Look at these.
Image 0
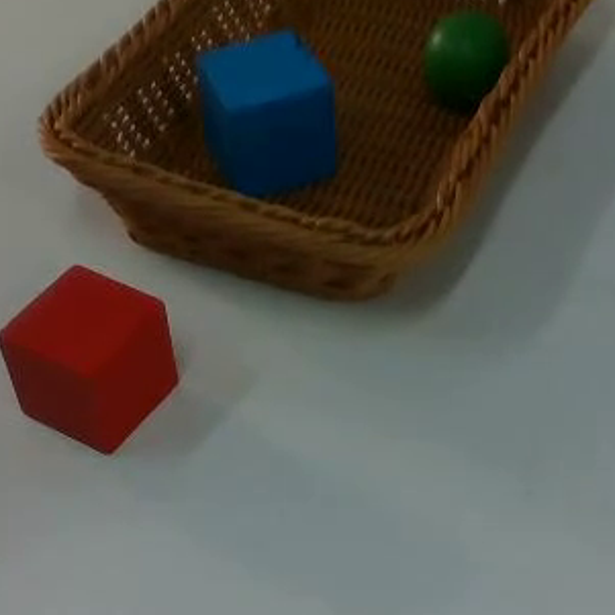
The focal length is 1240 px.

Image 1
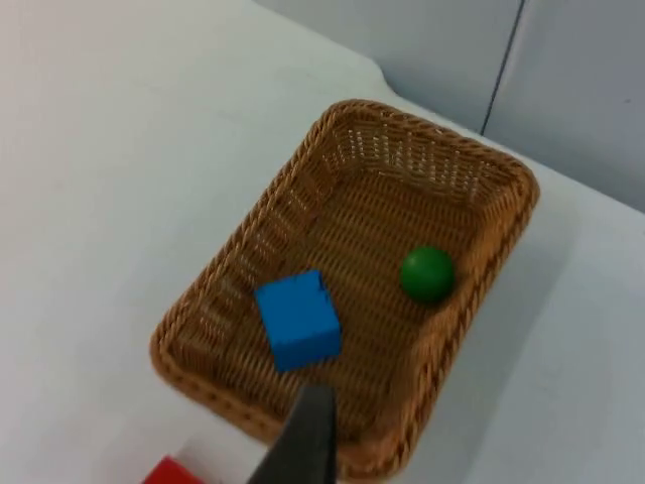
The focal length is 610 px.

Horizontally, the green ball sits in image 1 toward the right.
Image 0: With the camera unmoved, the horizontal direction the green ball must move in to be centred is left.
